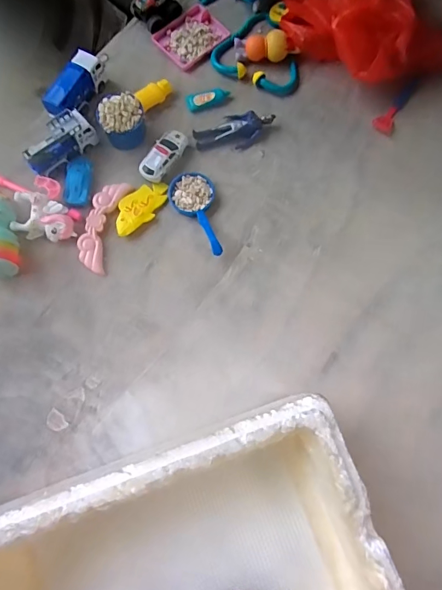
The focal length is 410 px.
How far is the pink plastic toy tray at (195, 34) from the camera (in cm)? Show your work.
Endpoints: (168, 57), (211, 14)
True size ≈ 9.8 cm
Size in pixels = √((211 - 168)² + (57 - 14)²) = 61 px
Distance from the camera = focal length · true size / size in pixels = 410 · 9.8 / 61 = 65.9 cm
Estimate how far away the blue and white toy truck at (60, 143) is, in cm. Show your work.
Endpoints: (27, 163), (89, 122)
True size ≈ 11.0 cm
Size in pixels = √((89 - 27)² + (163 - 122)²) = 74 px
Distance from the camera = focal length · true size / size in pixels = 410 · 11.0 / 74 = 60.9 cm
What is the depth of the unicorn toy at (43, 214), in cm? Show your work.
Endpoints: (9, 226), (74, 226)
True size ≈ 9.3 cm
Size in pixels = 74 - 9 = 65 px
Distance from the camera = focal length · true size / size in pixels = 410 · 9.3 / 65 = 58.7 cm
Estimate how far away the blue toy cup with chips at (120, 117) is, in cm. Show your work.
Endpoints: (121, 92), (121, 150)
True size ≈ 8.5 cm
Size in pixels = 150 - 92 = 58 px
Distance from the camera = focal length · true size / size in pixels = 410 · 8.5 / 58 = 60.1 cm
